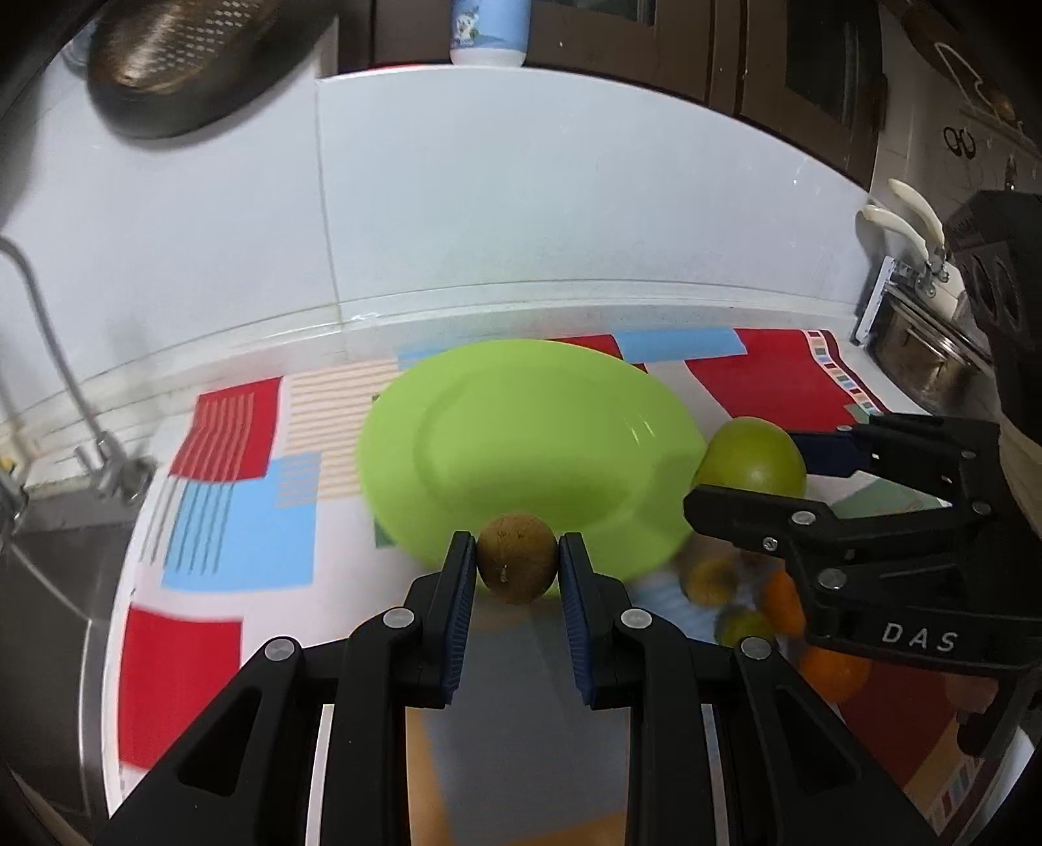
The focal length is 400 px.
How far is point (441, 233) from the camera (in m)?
0.27
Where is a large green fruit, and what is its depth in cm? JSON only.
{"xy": [750, 453], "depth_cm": 12.2}
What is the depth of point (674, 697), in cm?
5.3
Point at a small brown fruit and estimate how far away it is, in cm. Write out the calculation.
Position in the image: (515, 545)
Edge pixels: (516, 513), (516, 604)
Apparent span = 604 - 513 = 91 px
Actual span ~ 2.7 cm
Depth = focal length * actual span / apparent span = 400 * 2.7 / 91 = 11.9 cm
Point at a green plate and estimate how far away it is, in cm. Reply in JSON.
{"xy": [562, 433], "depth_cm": 26.4}
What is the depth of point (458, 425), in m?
0.26
